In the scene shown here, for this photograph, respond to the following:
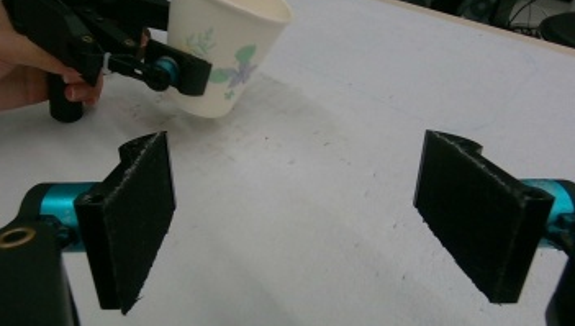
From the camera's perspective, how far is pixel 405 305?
0.579 feet

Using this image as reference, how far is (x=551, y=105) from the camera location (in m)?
0.307

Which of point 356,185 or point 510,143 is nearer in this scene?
point 356,185

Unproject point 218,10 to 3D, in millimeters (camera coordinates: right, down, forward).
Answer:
(-40, -88, 206)

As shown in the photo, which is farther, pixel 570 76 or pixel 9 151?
pixel 570 76

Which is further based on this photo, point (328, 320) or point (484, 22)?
point (484, 22)

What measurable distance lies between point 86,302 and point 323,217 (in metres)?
0.136

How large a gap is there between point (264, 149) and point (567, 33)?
1.018 metres

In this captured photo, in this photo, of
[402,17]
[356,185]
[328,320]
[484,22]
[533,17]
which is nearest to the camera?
[328,320]

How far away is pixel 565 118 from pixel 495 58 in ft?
0.338

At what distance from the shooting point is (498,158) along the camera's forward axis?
0.258m

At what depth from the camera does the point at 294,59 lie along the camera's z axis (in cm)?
36.0

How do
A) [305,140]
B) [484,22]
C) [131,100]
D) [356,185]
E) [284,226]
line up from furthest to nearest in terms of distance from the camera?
[484,22], [131,100], [305,140], [356,185], [284,226]

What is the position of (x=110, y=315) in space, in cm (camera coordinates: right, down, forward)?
(-8.7, 7.5, 16.7)

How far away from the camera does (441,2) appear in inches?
58.38

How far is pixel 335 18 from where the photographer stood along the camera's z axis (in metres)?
0.439

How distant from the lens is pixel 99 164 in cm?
24.4

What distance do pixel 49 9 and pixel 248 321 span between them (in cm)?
19.5

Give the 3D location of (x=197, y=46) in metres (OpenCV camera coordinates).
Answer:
(-0.056, -0.072, 0.218)

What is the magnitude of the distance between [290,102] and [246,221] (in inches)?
5.13

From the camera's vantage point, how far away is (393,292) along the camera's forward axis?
181mm

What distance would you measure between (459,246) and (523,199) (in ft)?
0.085

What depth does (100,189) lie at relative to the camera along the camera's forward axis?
77mm
